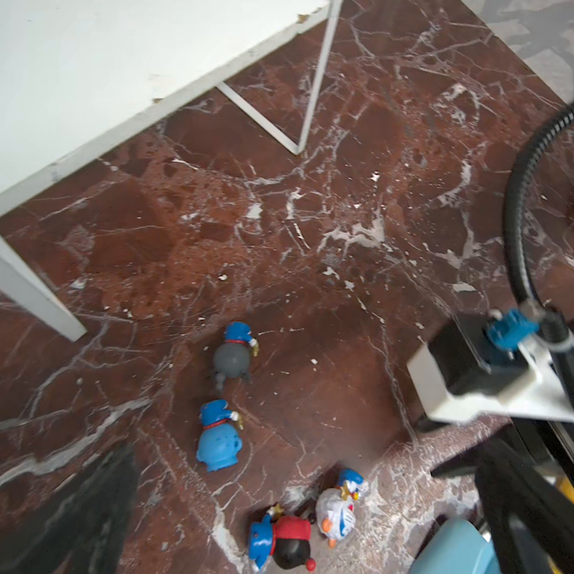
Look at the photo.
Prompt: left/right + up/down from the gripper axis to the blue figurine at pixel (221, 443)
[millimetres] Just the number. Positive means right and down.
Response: (-62, 140)

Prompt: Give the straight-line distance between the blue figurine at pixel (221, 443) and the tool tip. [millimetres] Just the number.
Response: 191

